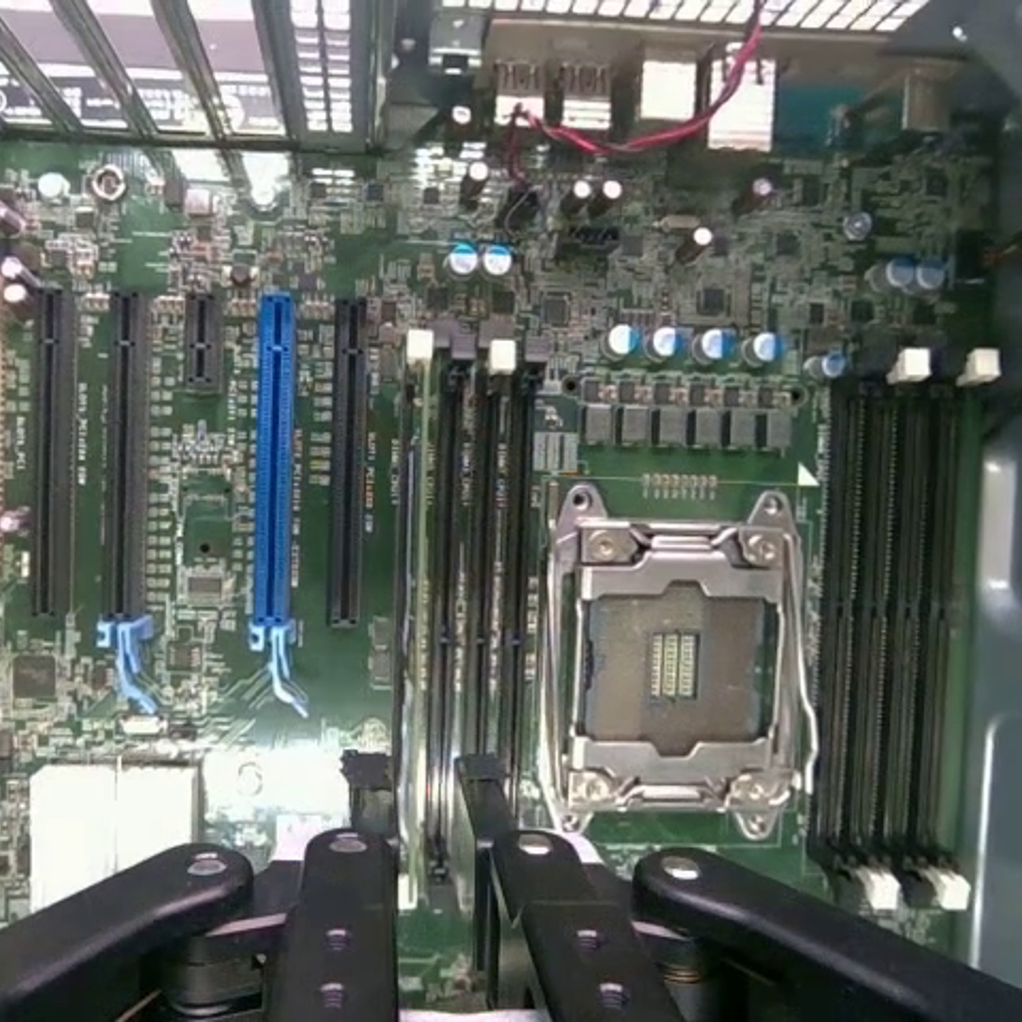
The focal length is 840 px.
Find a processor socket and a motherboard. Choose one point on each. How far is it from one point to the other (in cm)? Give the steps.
Processor socket: pixel (673, 671), depth ≈ 24.3 cm
Motherboard: pixel (554, 463), depth ≈ 24.1 cm
Difference across the image ≈ 7.0 cm
Depth difference = 24.3 - 24.1 = 0.2 cm
Straight-line distance = √(difference across the image² + depth difference²) = √(7.0² + 0.2²) = 7.0 cm
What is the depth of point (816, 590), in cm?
24.6
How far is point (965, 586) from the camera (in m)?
0.246
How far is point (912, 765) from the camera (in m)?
0.248
